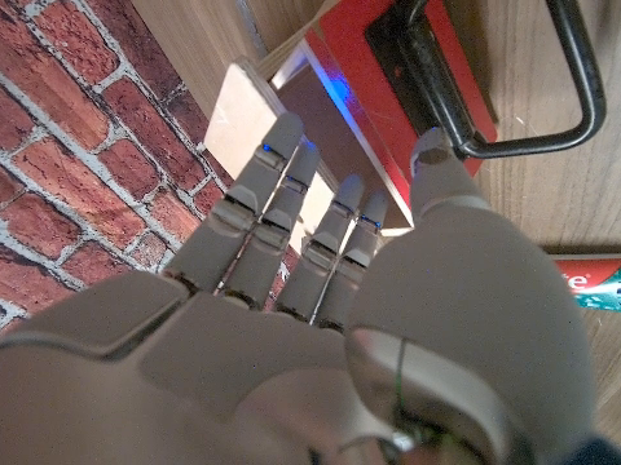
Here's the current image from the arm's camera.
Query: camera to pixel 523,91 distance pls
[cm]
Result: 17.0 cm
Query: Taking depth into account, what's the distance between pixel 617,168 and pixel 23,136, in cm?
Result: 62.2 cm
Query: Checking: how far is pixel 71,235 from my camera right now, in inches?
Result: 18.2 in
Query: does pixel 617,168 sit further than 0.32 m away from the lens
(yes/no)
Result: no
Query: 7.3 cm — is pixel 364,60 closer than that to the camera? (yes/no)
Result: no
